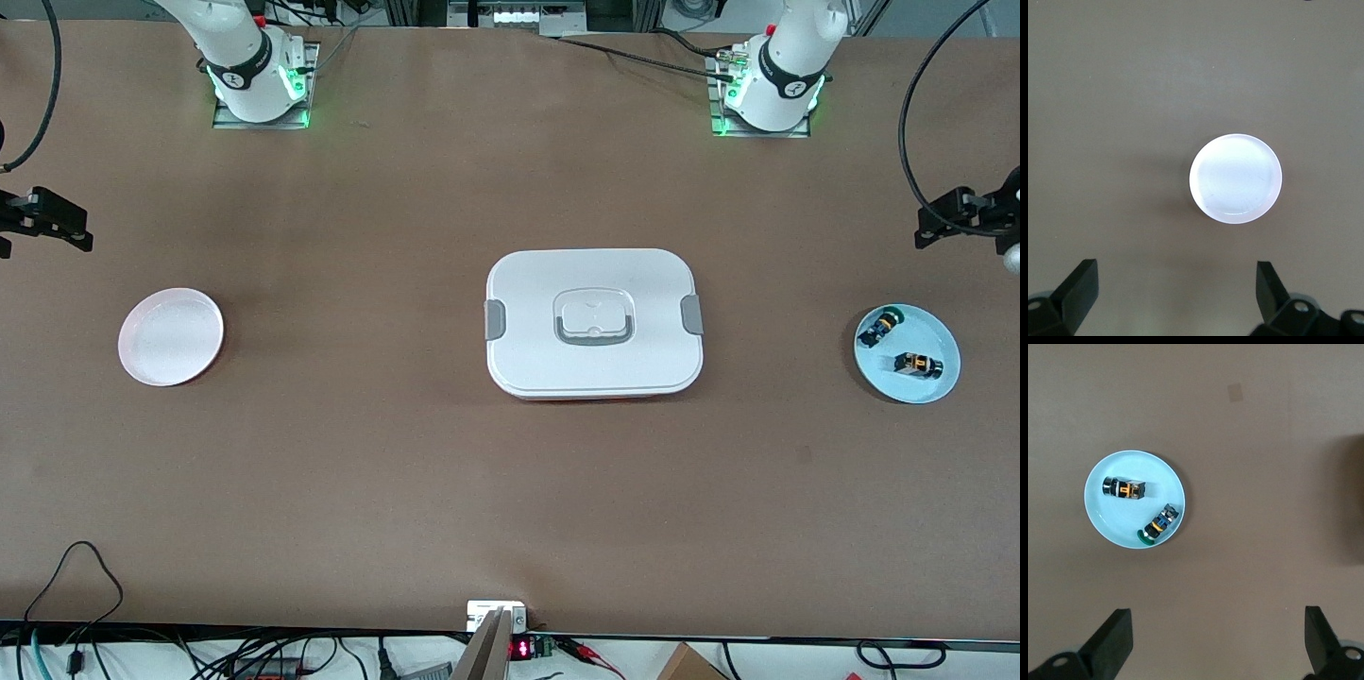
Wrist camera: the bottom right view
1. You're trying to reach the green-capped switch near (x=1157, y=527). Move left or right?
Left
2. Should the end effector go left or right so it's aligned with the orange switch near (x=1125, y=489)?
Left
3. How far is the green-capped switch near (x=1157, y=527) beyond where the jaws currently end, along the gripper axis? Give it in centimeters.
About 36.3 centimeters
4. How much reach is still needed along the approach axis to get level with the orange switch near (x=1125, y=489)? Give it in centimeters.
About 35.7 centimeters
